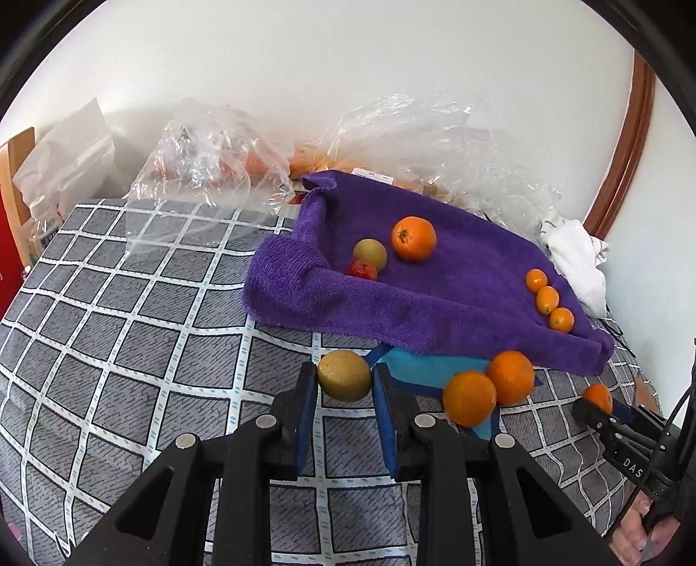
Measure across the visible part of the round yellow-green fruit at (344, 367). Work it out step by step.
Physical size ≈ 2.4 cm
Opposite edges: (344, 349), (344, 402)
Size in the image = 402 - 349 = 53 px
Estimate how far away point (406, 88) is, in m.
0.318
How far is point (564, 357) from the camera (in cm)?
18.8
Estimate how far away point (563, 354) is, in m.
0.186
